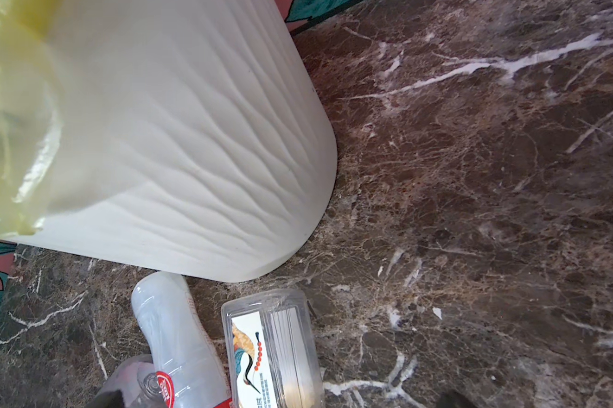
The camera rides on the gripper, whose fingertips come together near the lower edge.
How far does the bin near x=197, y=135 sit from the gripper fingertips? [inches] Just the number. 4.7
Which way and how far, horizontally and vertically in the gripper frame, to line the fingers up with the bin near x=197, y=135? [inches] left 1.6 and up 2.2
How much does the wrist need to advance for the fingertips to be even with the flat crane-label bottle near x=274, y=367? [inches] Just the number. 3.4
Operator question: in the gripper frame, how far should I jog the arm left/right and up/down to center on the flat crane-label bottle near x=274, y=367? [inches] left 0.1 and down 3.3
